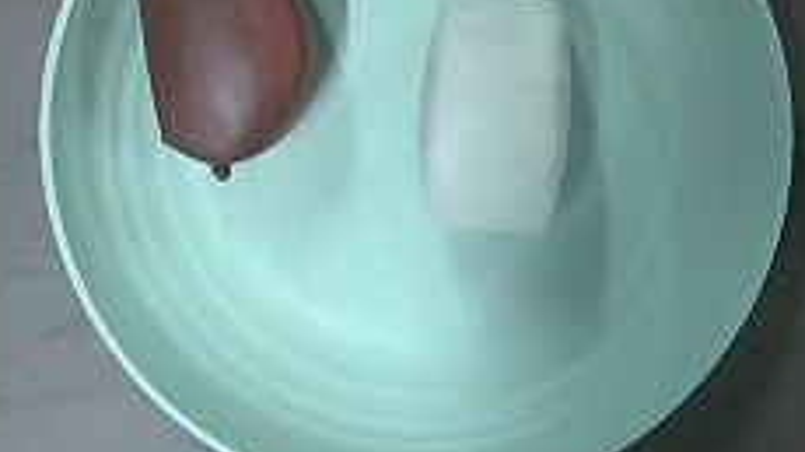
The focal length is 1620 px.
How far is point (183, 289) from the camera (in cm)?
45.1
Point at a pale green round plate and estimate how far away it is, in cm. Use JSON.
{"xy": [379, 355], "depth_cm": 46.1}
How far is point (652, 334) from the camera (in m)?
0.46
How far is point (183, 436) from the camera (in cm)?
47.0
